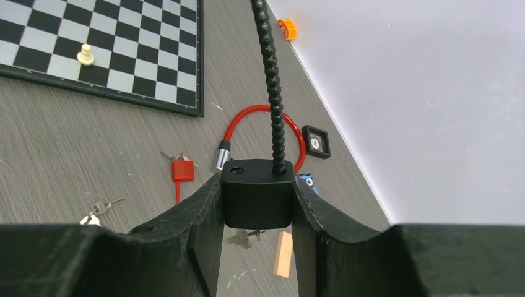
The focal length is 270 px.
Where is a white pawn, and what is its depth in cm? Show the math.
Location: (84, 57)
Endpoints: (81, 46), (87, 65)
Apparent size = √((87 − 81)² + (65 − 46)²) = 20 px
Physical size ≈ 2.8 cm
Distance from the camera = focal length × physical size ÷ apparent size = 270 × 2.8 ÷ 20 = 37.8 cm
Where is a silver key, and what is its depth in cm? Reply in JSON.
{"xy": [99, 207], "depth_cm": 35.5}
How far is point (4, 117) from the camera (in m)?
0.338
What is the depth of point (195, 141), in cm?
47.7
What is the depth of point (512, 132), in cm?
50.5
